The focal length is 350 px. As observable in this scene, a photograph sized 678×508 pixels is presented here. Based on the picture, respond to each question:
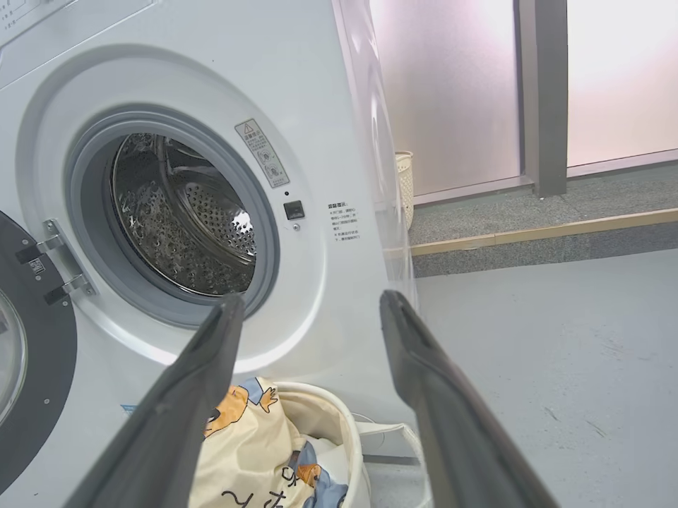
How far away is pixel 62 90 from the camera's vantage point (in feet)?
1.334

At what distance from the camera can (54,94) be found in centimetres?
40.9

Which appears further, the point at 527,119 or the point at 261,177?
the point at 527,119

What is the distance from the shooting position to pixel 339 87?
345mm

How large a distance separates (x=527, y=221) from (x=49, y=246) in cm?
115.8

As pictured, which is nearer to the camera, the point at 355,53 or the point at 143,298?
the point at 355,53

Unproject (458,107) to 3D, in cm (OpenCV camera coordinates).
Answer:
(41.9, -52.0, 127.1)

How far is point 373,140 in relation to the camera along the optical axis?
1.440ft

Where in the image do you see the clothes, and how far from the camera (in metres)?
[256, 451], 0.448 metres

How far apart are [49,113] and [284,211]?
33.8cm

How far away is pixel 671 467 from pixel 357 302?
52.6 centimetres

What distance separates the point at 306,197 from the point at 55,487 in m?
0.884

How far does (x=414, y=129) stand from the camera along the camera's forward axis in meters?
1.322

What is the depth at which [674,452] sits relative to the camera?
0.534m

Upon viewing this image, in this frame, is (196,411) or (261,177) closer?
(196,411)

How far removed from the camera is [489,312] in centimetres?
93.3

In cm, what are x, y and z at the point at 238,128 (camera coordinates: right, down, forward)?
(-11.6, -14.5, 39.6)

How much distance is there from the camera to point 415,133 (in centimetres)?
132.9

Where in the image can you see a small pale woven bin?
(405, 183)
